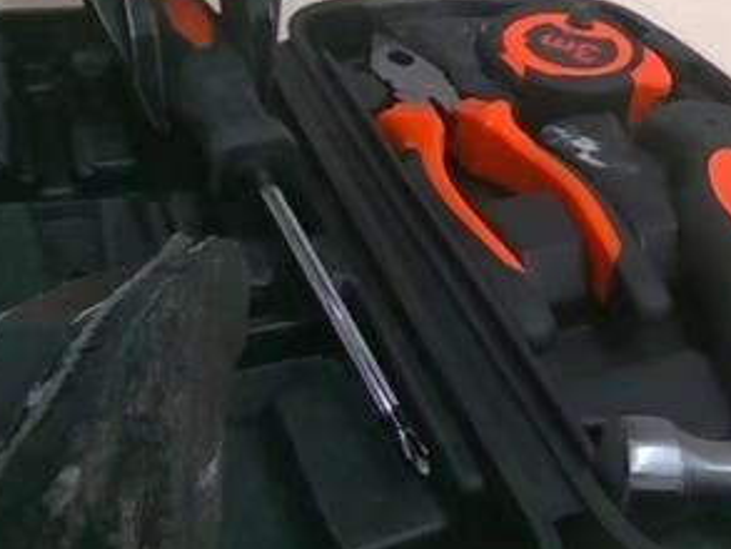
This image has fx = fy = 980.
viewer distance to the surface at (x=657, y=495) = 20.7 centimeters
range to the surface at (x=522, y=405) = 21.9 centimeters
the surface at (x=657, y=495) distance from the surface at (x=540, y=198) = 10.5 centimeters
